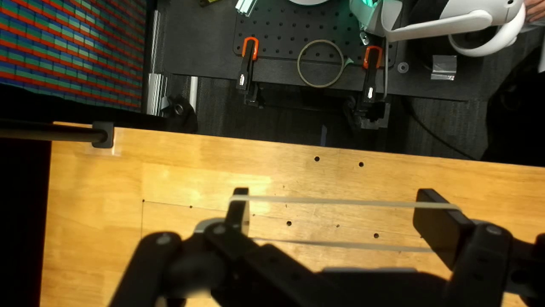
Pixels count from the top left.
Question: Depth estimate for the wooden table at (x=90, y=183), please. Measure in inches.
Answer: About 25.7 inches

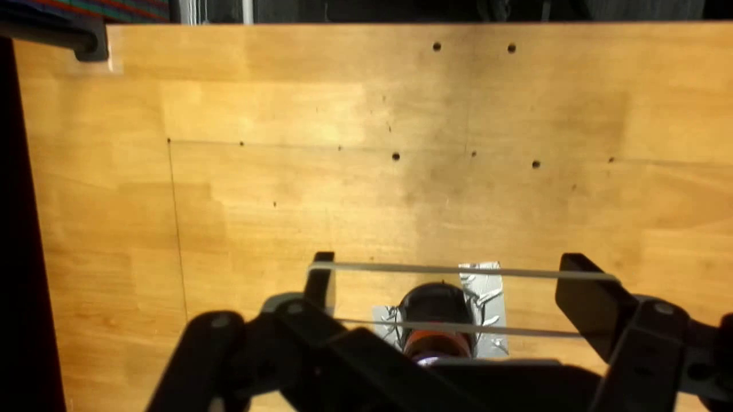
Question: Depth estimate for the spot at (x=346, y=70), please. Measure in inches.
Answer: About 19.1 inches

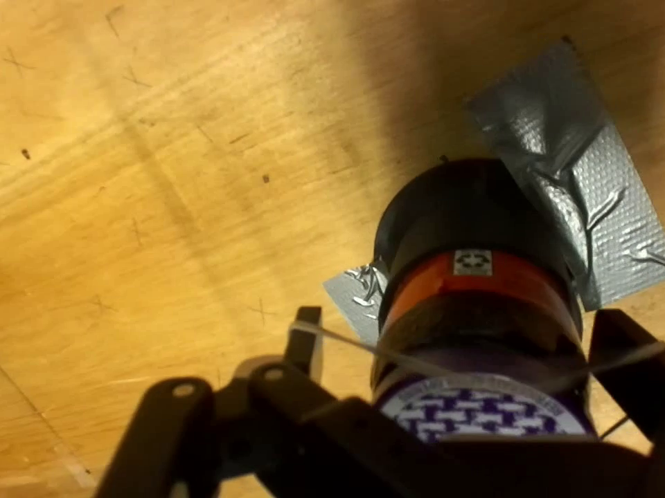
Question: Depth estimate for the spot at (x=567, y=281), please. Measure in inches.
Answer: About 7.7 inches

